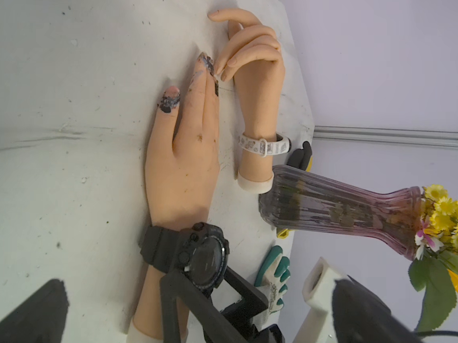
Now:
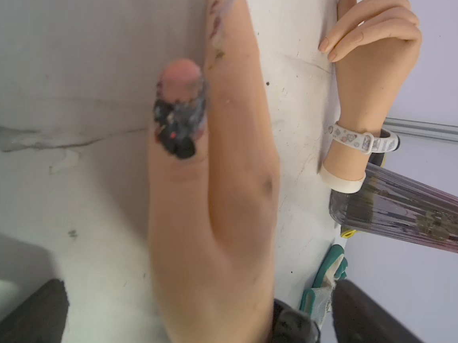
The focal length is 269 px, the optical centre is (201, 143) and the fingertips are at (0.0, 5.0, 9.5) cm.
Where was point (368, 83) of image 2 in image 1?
[255, 97]
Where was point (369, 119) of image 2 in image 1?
[261, 127]
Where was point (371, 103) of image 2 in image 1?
[260, 114]
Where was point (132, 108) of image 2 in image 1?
out of view
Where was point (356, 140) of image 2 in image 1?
[255, 146]
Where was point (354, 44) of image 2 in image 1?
[234, 67]
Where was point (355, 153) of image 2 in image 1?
[257, 157]
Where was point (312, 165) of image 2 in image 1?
[228, 172]
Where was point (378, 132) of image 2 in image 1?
[272, 138]
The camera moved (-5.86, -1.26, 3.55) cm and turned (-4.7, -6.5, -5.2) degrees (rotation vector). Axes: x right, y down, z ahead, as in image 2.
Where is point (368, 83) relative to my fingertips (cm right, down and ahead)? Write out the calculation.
Match in image 1: (255, 97)
Lens distortion: small
With the camera's turn undone = (255, 97) rotated by (4.7, 6.5, 5.2) degrees = (294, 79)
Disparity in x = 294 - 368 = -74 px
Pixels from centre = 294 - 201 = 93 px
Depth = (focal length * move right - pixels from centre * move ahead) / disparity = (269 * (-5.86) - 93 * 3.55) / (-74) = (-1576.34 - 330.15) / (-74) = -1906.49 / (-74) = 25.8 cm
Right of the camera ≈ 16.1 cm
Down from the camera ≈ -5.4 cm
From the fingertips = (right, down, depth) - fingertips = (16.1, -5.4, 25.8) - (0.0, 5.0, 9.5) = (16.1, -10.4, 16.3) cm
Is that point where the fingertips would close? no
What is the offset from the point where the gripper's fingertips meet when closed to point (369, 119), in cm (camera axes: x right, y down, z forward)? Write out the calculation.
Match in image 1: (261, 127)
Lens distortion: small
With the camera's turn undone = (261, 127) rotated by (4.7, 6.5, 5.2) degrees = (297, 111)
Disparity in x = 297 - 369 = -72 px
Pixels from centre = 297 - 201 = 96 px
Depth = (focal length * move right - pixels from centre * move ahead) / disparity = (269 * (-5.86) - 96 * 3.55) / (-72) = (-1576.34 - 340.8) / (-72) = -1917.14 / (-72) = 26.6 cm
Right of the camera ≈ 16.6 cm
Down from the camera ≈ -2.2 cm
From the fingertips = (right, down, depth) - fingertips = (16.6, -2.2, 26.6) - (0.0, 5.0, 9.5) = (16.6, -7.2, 17.1) cm
Is that point where the fingertips would close? no
